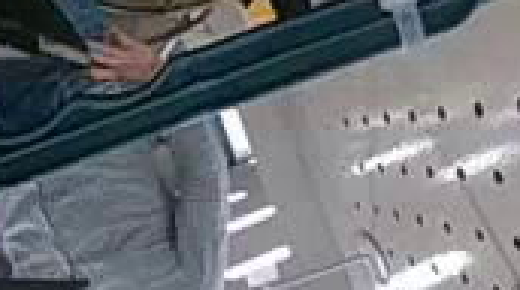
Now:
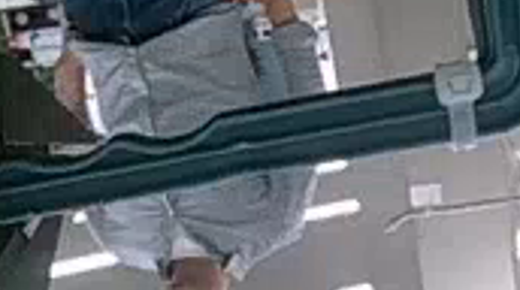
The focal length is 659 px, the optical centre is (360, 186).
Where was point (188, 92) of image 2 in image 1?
[78, 179]
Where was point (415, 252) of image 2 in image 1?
[350, 288]
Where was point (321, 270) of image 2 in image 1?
out of view
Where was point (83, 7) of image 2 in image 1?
out of view
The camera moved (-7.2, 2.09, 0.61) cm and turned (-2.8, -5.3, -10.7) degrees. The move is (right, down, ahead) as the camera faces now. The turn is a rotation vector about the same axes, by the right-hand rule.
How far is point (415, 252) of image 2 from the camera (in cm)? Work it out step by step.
In image 1: (350, 288)
Lens distortion: small
Without the rotation = (350, 288) rotated by (2.8, 5.3, 10.7) degrees = (395, 258)
Parallax in x = 395 - 415 = -20 px
Pixels from centre = 395 - 360 = 35 px
Depth = (focal length * move right - pixels from centre * move ahead) / parallax = (659 * (-7.2) - 35 * 0.61) / (-20) = (-4744.8 - 21.35) / (-20) = -4766.15 / (-20) = 238.3 cm
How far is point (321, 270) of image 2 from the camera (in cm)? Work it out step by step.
In image 1: out of view, so can't triangulate
Depth by eye: about 360.0 cm
